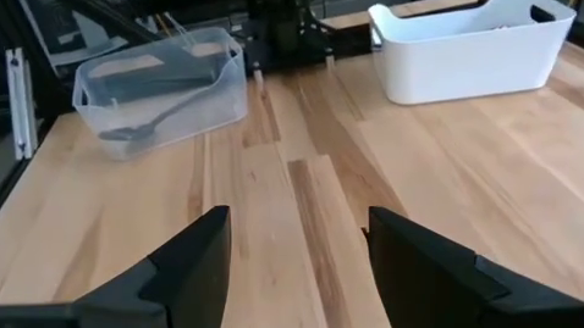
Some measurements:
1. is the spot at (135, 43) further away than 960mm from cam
no
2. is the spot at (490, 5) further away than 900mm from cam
no
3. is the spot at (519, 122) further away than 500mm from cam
no
